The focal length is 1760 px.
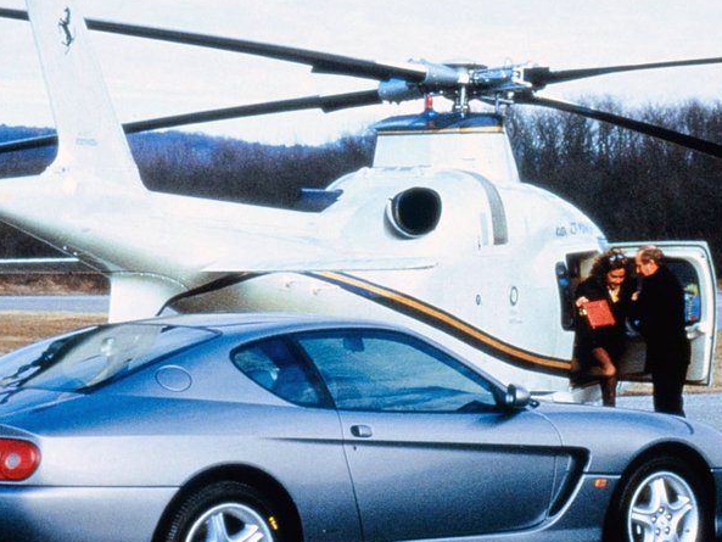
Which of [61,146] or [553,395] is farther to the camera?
[553,395]

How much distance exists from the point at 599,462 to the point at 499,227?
8.11m

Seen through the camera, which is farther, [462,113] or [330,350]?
[462,113]

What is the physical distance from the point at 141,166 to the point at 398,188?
62.1 metres

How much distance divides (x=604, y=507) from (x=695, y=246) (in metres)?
9.37

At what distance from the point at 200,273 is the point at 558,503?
21.9 feet

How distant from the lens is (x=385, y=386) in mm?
7966

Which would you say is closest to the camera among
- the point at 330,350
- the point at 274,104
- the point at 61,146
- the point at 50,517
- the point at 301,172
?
the point at 50,517

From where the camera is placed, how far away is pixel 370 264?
15.3 meters

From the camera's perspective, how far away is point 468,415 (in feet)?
26.6

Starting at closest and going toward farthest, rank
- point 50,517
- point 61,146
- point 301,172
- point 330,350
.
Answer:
1. point 50,517
2. point 330,350
3. point 61,146
4. point 301,172

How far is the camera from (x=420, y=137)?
16980 millimetres

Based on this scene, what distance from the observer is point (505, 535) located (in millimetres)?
8030

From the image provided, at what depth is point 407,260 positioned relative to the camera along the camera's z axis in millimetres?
15541

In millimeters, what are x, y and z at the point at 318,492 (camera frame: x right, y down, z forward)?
(-179, 932, 7392)

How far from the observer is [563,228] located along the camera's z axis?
1721cm

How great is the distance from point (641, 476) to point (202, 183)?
5821cm

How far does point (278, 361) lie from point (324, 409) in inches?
12.5

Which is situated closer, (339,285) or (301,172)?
(339,285)

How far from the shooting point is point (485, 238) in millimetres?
16144

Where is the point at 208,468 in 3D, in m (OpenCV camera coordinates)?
(-0.61, 0.79, 7.04)

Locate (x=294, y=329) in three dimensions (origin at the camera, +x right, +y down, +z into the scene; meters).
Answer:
(-0.30, 0.26, 7.92)

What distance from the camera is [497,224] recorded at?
16.3m
